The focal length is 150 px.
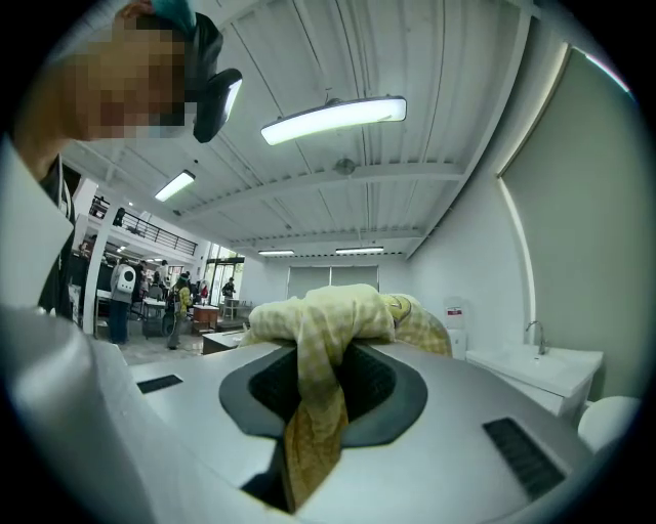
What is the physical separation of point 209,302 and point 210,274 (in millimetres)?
965

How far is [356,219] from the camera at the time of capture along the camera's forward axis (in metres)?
3.101

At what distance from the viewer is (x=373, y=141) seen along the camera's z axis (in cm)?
142.2

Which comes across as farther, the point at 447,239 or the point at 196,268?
the point at 196,268

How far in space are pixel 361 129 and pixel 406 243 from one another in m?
3.356

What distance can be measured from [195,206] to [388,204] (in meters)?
3.857

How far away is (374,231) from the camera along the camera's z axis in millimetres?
3526

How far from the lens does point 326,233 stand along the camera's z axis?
3783 millimetres

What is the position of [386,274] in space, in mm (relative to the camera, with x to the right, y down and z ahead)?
(1668, 462, 4243)

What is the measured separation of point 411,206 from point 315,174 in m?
1.785

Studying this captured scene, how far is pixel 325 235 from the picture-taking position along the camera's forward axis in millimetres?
3774

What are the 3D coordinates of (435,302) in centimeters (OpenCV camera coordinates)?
(222.2, 91.6, 278.8)

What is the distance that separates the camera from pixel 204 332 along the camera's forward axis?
3.114m

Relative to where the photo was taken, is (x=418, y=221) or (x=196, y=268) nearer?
(x=418, y=221)

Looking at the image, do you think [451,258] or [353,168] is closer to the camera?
[353,168]

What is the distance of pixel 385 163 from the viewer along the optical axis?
168.9 cm

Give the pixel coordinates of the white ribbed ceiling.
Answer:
[410, 61]

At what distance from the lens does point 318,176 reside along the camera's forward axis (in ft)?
6.146
